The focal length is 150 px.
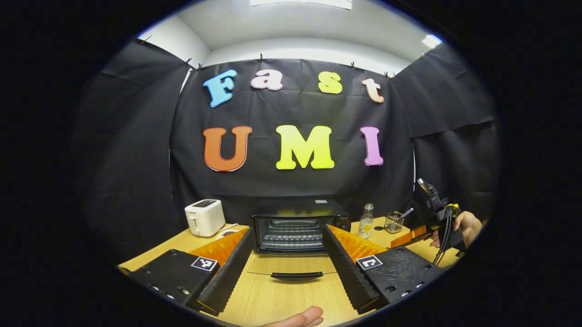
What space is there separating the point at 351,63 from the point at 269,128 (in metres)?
1.043

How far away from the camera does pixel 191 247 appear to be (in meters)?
0.373

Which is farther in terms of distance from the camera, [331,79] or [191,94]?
[331,79]

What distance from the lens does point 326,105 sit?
2.782 feet

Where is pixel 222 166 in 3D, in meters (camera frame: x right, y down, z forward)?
(-0.370, 0.001, 0.735)

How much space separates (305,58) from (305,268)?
4.718ft

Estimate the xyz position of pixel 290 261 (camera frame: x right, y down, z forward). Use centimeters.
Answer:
(0.2, 36.1, 38.8)

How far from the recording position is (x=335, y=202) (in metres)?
0.535

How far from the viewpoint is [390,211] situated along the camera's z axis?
2.570ft

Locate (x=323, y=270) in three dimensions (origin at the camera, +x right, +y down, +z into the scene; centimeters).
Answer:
(10.2, 36.2, 32.9)

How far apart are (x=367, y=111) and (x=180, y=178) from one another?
1313mm

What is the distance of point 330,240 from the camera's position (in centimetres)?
11.2

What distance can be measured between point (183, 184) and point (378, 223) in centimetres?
112.8

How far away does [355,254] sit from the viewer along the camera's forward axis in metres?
0.079

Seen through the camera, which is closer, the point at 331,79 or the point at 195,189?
the point at 195,189

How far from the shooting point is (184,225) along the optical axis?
0.657m

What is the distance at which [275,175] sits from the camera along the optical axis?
77.0cm

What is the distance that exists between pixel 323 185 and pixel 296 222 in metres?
0.286

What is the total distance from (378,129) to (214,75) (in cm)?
121.2

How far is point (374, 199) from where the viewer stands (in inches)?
31.32
